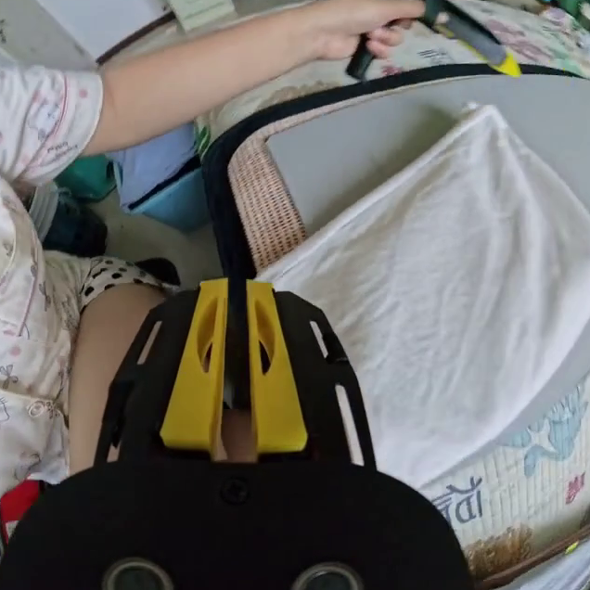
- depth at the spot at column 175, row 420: 59 millimetres
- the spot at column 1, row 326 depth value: 150 millimetres
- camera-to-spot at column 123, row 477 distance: 39 millimetres
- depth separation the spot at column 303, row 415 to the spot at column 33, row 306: 129 millimetres
